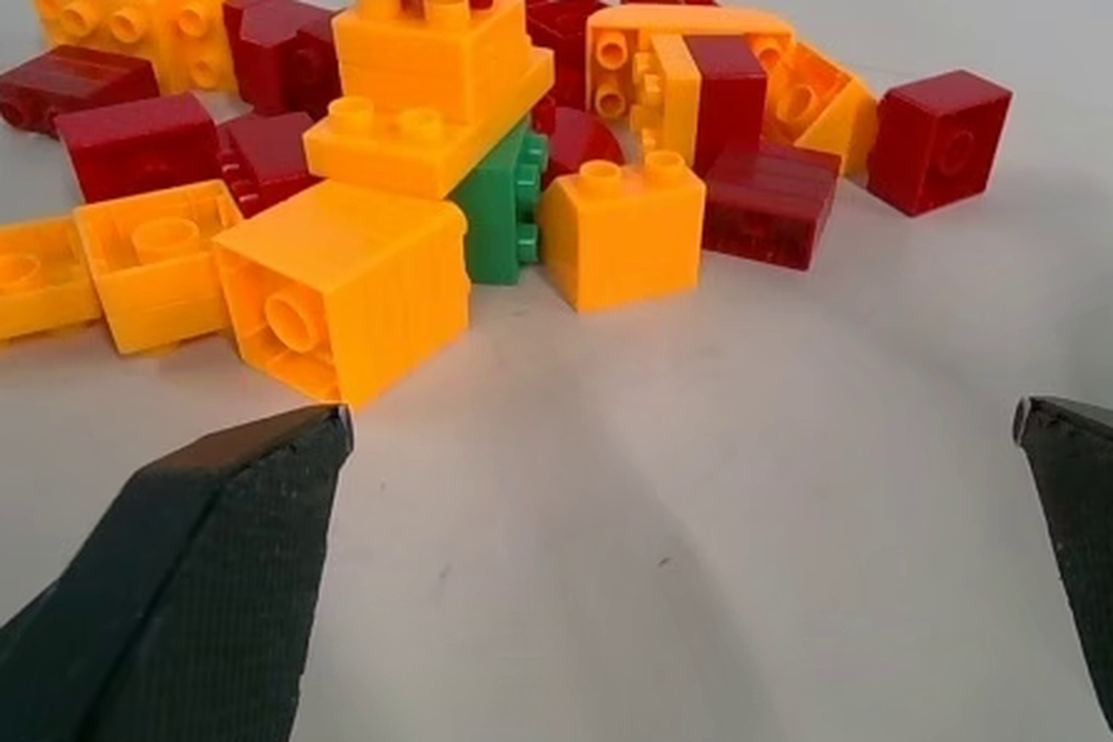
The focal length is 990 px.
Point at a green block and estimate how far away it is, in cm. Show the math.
Pixel: (499, 192)
Opposite edges: (489, 281), (501, 140)
Size in pixels = sqrt((501 - 489)**2 + (281 - 140)**2) = 142 px
True size ~ 3.2 cm
Distance from the camera = focal length * true size / size in pixels = 990 * 3.2 / 142 = 22.3 cm
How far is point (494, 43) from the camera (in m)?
0.198
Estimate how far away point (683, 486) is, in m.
0.188
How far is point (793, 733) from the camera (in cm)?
15.1
